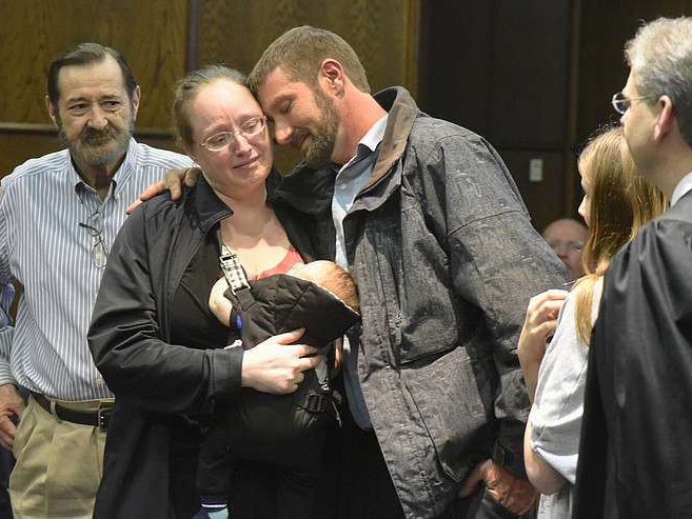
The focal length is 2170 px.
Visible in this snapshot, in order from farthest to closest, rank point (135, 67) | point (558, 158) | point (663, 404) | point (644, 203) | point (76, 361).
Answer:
point (558, 158), point (135, 67), point (76, 361), point (644, 203), point (663, 404)

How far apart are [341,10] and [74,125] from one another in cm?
284

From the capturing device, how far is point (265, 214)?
15.9 ft

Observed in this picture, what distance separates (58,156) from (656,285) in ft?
11.5

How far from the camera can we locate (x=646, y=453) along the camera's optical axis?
2.79m

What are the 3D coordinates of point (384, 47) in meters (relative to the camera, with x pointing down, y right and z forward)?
(-0.83, 0.15, 8.56)

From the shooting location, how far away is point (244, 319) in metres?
4.38

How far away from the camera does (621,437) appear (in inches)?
112

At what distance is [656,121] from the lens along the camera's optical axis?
9.56 feet

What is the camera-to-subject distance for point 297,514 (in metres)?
4.46

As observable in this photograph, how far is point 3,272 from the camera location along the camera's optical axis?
6042 mm

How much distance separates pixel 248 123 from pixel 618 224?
1.36 m

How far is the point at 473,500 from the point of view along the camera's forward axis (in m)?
4.34

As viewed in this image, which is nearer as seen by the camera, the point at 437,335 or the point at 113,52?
the point at 437,335

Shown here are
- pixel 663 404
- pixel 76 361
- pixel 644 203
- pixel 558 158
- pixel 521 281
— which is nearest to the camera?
pixel 663 404

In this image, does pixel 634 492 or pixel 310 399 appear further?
pixel 310 399

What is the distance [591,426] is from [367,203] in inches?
56.6

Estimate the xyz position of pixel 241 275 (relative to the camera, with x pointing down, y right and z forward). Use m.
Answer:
(0.03, -0.21, 4.46)

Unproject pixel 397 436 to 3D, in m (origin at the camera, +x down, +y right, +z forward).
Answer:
(0.34, 0.10, 4.20)

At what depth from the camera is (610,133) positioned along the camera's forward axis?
11.6ft

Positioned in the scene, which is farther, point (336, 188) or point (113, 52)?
point (113, 52)

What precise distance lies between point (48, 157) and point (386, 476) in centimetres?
191

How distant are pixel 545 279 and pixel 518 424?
29 cm
